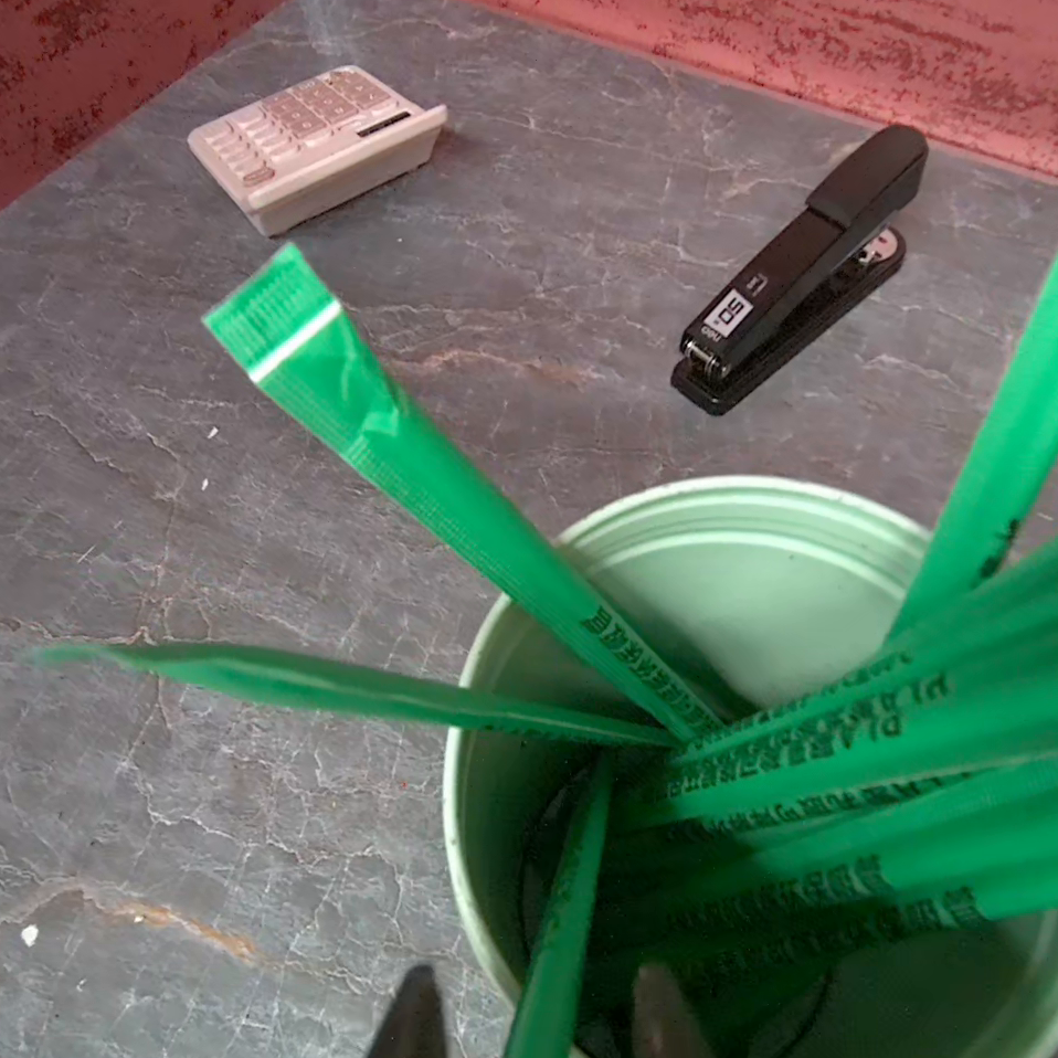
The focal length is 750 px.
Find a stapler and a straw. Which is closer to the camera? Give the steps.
Stapler: at (836, 252), depth ≈ 33.9 cm
Straw: at (284, 325), depth ≈ 8.8 cm
Comparison: 8.8 < 33.9
Closer to the camera: straw
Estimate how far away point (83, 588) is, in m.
0.325
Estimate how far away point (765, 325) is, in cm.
33.5
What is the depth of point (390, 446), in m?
0.102
